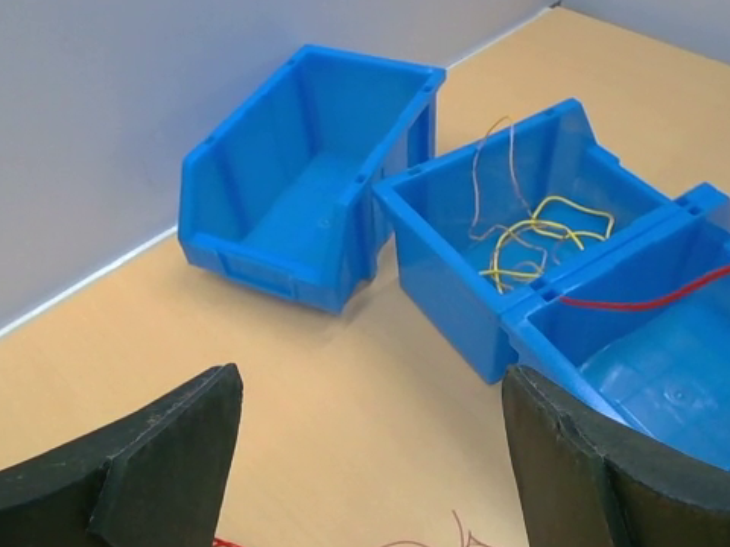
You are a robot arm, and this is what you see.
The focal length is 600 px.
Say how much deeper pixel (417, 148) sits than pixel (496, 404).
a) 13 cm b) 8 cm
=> a
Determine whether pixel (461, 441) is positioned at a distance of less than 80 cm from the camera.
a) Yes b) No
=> a
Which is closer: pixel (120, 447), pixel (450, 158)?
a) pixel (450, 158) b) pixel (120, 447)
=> b
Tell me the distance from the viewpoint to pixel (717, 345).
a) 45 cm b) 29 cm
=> a
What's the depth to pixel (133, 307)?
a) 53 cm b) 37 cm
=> a
